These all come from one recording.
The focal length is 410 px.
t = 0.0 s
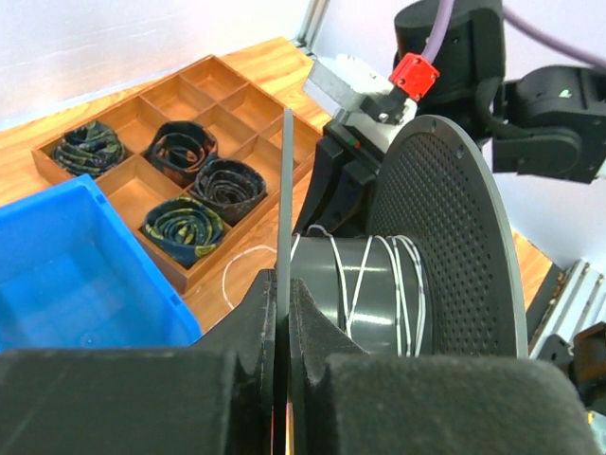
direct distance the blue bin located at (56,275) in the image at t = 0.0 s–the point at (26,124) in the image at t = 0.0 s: 0.252m
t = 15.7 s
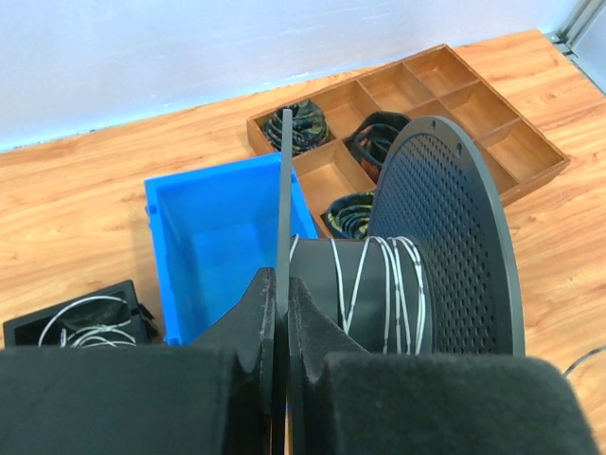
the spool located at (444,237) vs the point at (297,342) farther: the spool located at (444,237)
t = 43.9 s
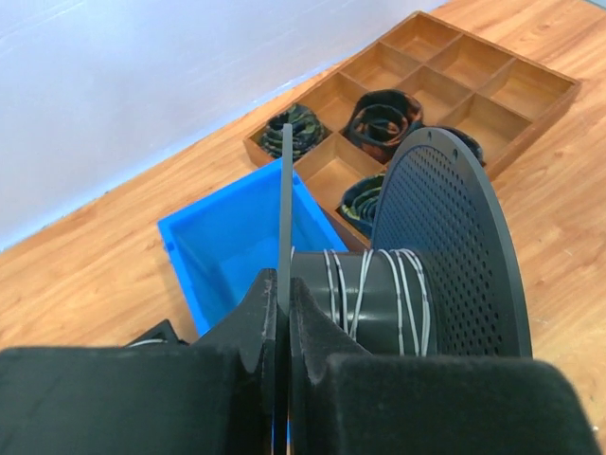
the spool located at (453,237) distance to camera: 0.154m
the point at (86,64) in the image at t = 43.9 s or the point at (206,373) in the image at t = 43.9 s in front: the point at (206,373) in the image at t = 43.9 s
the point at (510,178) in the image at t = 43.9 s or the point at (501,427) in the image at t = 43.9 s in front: the point at (501,427) in the image at t = 43.9 s
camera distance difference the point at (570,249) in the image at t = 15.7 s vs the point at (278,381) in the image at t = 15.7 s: 0.447m
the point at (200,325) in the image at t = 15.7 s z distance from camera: 0.446m
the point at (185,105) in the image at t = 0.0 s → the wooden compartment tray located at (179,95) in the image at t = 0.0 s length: 0.020m
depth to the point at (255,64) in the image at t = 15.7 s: 0.604m
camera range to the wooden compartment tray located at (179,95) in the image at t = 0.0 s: 0.673m
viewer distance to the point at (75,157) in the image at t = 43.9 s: 0.552m
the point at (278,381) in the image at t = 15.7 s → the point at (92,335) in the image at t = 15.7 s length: 0.406m
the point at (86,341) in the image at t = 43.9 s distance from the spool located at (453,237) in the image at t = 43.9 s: 0.478m
